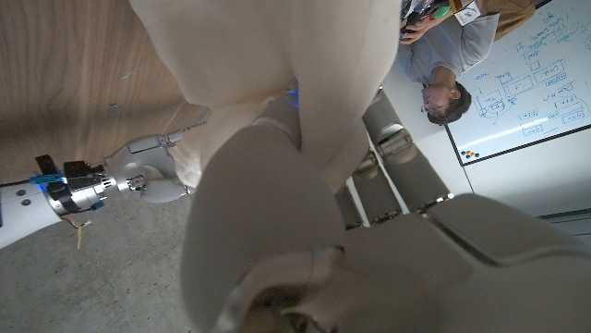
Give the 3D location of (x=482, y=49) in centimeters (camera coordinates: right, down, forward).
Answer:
(93.4, -58.7, 102.9)

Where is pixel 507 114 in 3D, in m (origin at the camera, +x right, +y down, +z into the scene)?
(1.498, -0.407, 1.455)

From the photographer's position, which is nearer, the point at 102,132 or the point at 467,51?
the point at 102,132

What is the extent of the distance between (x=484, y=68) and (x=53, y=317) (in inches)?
95.62

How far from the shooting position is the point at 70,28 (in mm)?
229

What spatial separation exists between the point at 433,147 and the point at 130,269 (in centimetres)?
231.3

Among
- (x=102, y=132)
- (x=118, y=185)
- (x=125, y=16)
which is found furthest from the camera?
(x=102, y=132)

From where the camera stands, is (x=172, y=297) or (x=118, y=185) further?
(x=172, y=297)

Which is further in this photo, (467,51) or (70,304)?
(467,51)

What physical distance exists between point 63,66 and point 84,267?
63.8 cm

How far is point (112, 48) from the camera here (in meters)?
0.27

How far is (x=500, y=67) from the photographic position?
4.599 feet

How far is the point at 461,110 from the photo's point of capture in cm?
117.1

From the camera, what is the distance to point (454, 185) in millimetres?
1959

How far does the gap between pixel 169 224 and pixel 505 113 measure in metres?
2.18

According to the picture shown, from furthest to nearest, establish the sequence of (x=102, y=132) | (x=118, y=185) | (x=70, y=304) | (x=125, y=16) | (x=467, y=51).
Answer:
(x=467, y=51)
(x=70, y=304)
(x=102, y=132)
(x=118, y=185)
(x=125, y=16)

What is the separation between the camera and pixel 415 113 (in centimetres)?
194.3

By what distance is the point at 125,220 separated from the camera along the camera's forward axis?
2.400 feet

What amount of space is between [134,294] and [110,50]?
73.2 centimetres

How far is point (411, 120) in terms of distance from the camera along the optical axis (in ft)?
6.50

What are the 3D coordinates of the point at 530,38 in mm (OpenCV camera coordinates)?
(1476, -801, 1293)

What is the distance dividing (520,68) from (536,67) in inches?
2.91

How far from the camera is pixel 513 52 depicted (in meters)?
1.35
